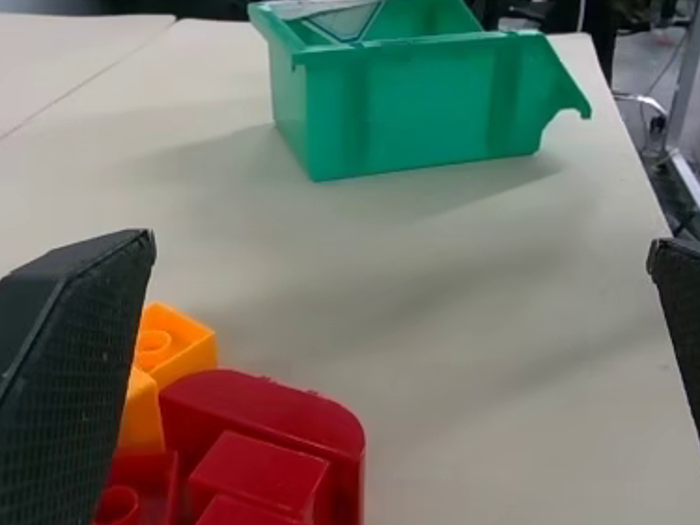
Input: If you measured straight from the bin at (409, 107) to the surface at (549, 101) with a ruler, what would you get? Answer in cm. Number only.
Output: 8.7
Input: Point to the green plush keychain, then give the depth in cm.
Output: No green plush keychain in view
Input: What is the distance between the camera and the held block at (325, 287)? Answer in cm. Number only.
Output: Not in frame
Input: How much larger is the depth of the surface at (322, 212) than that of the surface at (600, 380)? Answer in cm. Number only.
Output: 11.2
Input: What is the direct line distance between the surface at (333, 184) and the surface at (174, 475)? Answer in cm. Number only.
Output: 23.0
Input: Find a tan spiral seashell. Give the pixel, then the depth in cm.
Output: No tan spiral seashell in view
